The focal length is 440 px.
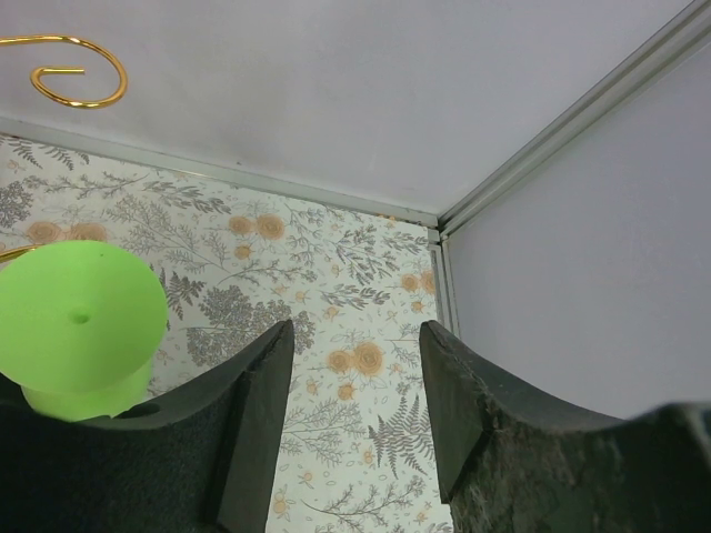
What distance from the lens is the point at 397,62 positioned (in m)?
0.467

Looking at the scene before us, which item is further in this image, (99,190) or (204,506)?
(99,190)

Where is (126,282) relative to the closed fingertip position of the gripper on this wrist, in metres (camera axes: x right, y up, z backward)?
(-0.117, 0.013, -0.068)

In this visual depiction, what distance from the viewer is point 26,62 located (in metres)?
0.446

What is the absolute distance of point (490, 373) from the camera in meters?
0.095

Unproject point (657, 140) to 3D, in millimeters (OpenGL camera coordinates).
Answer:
(314, 139, -453)

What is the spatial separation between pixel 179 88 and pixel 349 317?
344mm

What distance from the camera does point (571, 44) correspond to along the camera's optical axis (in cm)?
45.5

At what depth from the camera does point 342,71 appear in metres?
0.474

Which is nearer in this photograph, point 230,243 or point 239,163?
point 230,243

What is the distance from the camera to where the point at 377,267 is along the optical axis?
0.643 meters

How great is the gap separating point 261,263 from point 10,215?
27.4 centimetres

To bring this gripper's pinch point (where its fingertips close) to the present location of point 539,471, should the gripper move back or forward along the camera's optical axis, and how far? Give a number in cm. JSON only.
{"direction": "back", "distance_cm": 9.4}

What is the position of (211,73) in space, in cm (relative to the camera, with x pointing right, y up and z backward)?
(-16.1, 21.5, -46.9)

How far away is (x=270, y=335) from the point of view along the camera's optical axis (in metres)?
0.125

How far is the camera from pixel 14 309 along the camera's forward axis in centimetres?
19.2

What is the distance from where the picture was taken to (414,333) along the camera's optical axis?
625mm

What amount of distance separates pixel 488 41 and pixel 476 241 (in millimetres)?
323

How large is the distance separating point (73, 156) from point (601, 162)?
631mm

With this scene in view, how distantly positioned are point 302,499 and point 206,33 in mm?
496

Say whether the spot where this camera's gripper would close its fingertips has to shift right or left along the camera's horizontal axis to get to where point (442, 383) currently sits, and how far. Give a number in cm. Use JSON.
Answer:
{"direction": "right", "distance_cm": 2.1}

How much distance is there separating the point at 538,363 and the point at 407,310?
0.189 metres

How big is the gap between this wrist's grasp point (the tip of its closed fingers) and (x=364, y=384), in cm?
43.1

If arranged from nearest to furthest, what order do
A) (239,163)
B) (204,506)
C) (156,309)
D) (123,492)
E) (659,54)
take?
(123,492) → (204,506) → (156,309) → (659,54) → (239,163)

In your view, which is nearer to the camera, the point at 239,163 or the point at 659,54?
the point at 659,54

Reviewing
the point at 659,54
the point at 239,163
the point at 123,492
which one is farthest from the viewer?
the point at 239,163

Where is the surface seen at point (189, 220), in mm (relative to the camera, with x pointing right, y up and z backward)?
(-215, 65, -548)
